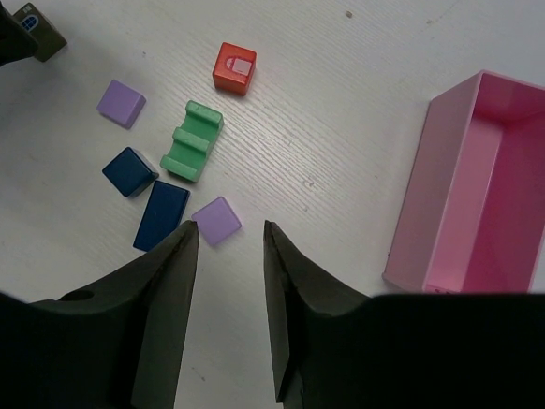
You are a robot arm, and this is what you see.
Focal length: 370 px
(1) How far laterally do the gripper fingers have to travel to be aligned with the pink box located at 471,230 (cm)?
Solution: Right: 20.6 cm
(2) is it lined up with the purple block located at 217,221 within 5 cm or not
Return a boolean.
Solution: False
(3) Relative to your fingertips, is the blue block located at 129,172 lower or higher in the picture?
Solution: Higher
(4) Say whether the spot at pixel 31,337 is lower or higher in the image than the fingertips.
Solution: Lower
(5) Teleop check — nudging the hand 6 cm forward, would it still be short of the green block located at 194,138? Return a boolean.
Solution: True
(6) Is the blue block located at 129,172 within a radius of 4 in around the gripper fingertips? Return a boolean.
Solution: False
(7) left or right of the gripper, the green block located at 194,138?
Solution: Left
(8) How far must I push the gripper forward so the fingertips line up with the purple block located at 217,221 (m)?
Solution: 0.083 m
